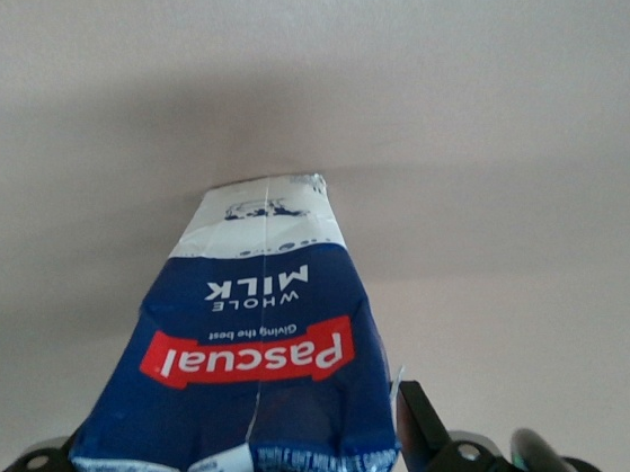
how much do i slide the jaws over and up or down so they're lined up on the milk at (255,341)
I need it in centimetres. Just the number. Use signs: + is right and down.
[-0.1, -3.3]
